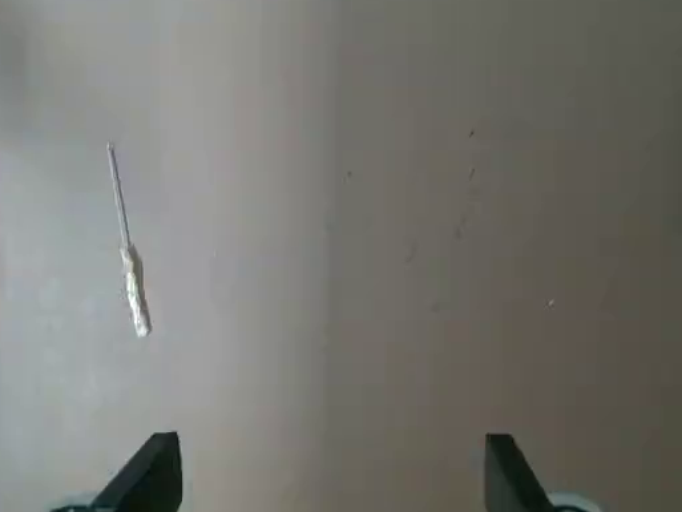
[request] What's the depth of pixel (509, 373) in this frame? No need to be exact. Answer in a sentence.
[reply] The distance between the lens and pixel (509, 373) is 20 inches.
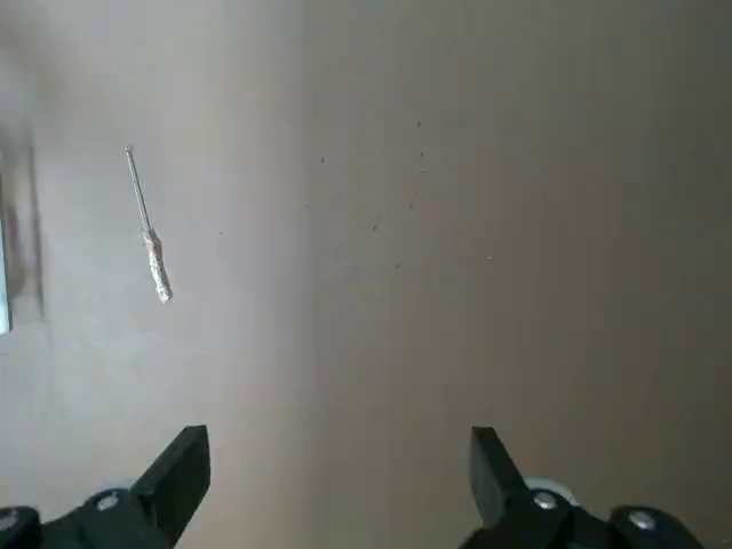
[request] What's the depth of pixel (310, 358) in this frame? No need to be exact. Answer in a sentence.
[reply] The distance between the lens and pixel (310, 358) is 23 inches.
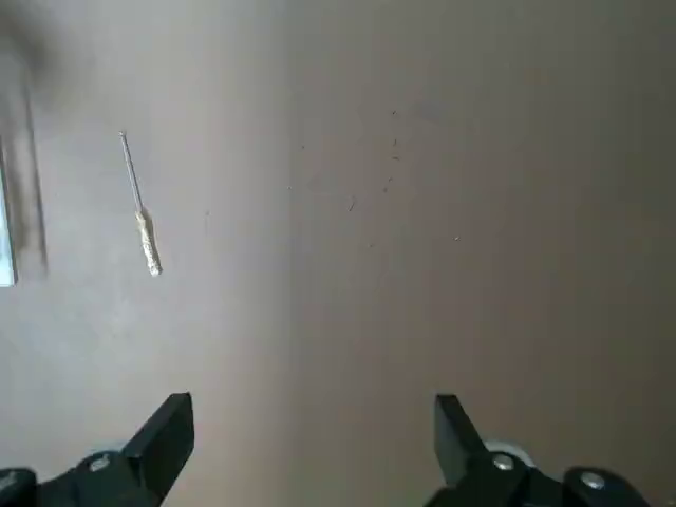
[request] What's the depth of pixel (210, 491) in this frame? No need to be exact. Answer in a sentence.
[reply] The distance between the lens and pixel (210, 491) is 25 inches.
